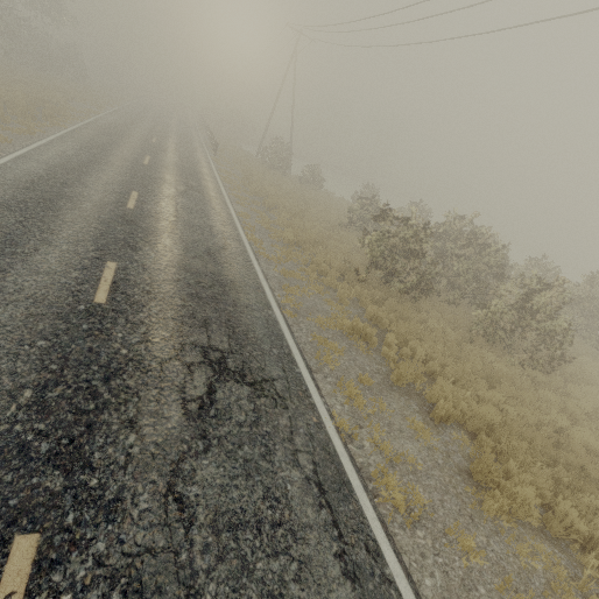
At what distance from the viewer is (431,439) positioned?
6859 mm

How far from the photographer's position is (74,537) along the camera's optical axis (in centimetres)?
356

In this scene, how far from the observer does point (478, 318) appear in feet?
39.1

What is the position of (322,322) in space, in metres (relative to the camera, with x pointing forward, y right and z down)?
(9.64, 0.63, 0.58)

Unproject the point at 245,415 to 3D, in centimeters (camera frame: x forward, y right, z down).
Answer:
(562, -77, 170)

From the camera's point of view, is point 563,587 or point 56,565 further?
point 563,587

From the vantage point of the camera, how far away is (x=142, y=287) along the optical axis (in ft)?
25.7

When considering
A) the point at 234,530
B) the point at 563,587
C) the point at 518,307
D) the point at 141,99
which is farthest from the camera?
the point at 141,99

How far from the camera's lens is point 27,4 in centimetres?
3139

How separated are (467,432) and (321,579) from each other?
491cm

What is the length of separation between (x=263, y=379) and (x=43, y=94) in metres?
26.8

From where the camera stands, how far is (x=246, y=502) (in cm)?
439

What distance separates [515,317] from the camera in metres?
11.6

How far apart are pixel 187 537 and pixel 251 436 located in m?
1.59

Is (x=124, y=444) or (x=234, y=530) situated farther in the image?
(x=124, y=444)

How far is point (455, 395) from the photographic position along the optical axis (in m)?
8.29

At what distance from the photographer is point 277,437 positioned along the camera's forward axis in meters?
5.46

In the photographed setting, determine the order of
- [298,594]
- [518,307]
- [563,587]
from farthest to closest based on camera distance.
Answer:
[518,307], [563,587], [298,594]

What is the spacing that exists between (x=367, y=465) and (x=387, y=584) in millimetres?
1748

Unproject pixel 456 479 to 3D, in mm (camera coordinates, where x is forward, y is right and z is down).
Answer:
(6181, 2668, 3037)

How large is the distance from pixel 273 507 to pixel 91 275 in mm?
5642

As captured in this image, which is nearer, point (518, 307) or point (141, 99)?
point (518, 307)

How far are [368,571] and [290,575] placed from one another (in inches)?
37.3
